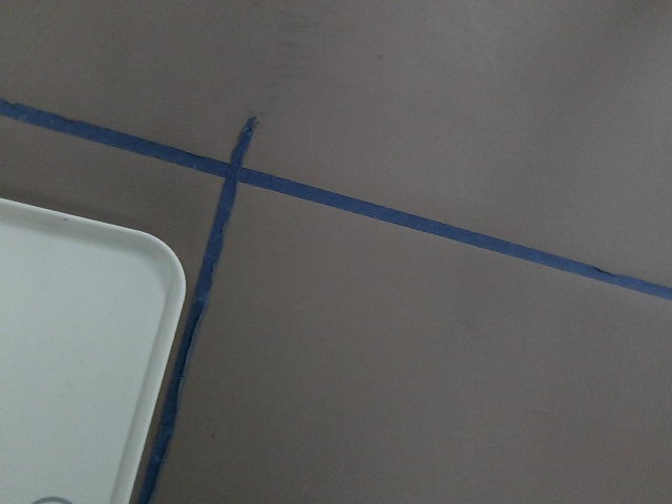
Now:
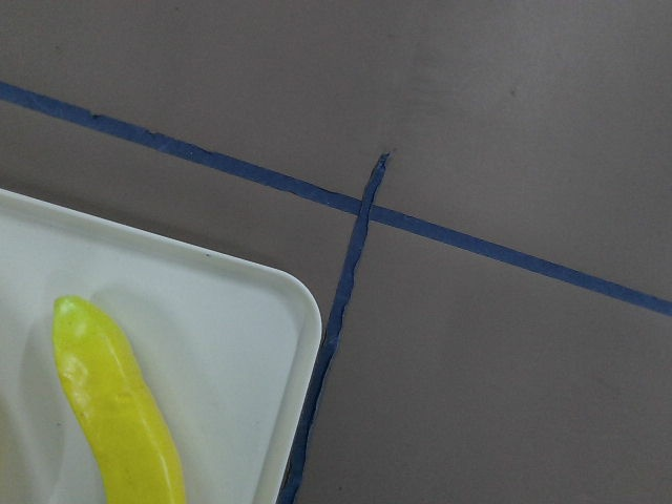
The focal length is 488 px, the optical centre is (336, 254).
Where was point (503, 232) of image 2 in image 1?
[372, 191]
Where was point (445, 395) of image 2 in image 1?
[317, 346]
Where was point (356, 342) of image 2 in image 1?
[226, 299]
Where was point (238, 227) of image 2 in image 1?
[103, 192]
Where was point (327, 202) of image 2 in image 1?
[193, 165]
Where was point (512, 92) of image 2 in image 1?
[380, 56]
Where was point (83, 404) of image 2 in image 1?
out of view
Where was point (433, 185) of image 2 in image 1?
[301, 147]
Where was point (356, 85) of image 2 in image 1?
[220, 52]
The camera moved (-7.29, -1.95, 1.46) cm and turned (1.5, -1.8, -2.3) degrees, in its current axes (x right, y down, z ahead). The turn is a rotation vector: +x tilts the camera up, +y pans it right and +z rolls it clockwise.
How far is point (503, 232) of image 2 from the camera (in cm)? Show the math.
Match in image 1: (372, 191)
Lens distortion: small
Without the rotation = (372, 191) rotated by (-1.5, 1.8, 2.3) degrees = (390, 206)
Shift in x = 390 − 503 = -113 px
Pixels from centre = 390 − 336 = 54 px
Depth = (focal length × move right − pixels from centre × move ahead) ÷ shift = (488 × (-7.29) − 54 × 1.46) ÷ (-113) = (-3557.52 − 78.84) ÷ (-113) = -3636.36 ÷ (-113) = 32.2 cm
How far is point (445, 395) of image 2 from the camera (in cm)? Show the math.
Match in image 1: (317, 346)
Lens distortion: small
Without the rotation = (317, 346) rotated by (-1.5, 1.8, 2.3) degrees = (328, 359)
Shift in x = 328 − 445 = -117 px
Pixels from centre = 328 − 336 = -8 px
Depth = (focal length × move right − pixels from centre × move ahead) ÷ shift = (488 × (-7.29) − (-8) × 1.46) ÷ (-117) = (-3557.52 − (-11.68)) ÷ (-117) = -3545.84 ÷ (-117) = 30.3 cm
